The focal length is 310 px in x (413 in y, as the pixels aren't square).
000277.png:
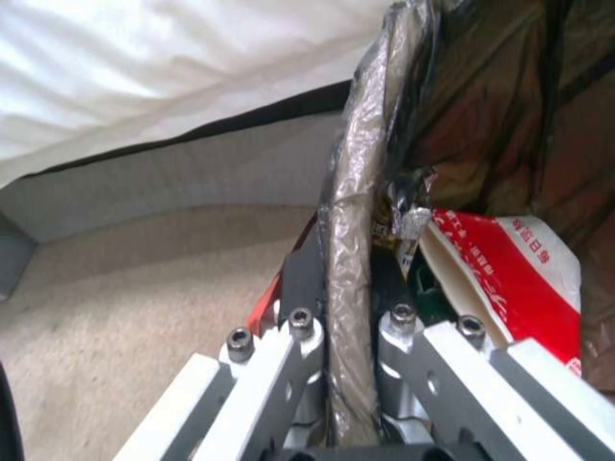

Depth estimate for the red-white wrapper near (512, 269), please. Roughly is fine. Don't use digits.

two hundred twenty-six millimetres

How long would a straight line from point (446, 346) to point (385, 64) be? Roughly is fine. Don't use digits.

seventy-eight millimetres

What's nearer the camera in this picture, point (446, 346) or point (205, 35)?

point (446, 346)

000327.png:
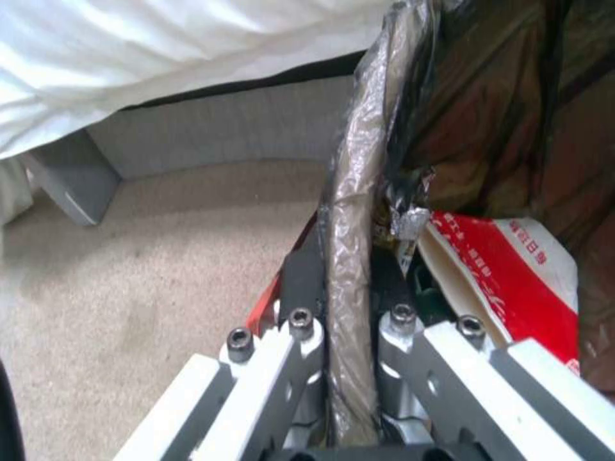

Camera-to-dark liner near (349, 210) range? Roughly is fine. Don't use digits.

one hundred eight millimetres

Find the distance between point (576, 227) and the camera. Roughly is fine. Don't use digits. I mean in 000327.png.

two hundred twenty-four millimetres

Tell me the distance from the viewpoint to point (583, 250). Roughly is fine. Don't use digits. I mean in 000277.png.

two hundred twenty-one millimetres

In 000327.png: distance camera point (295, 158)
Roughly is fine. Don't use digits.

six hundred eleven millimetres

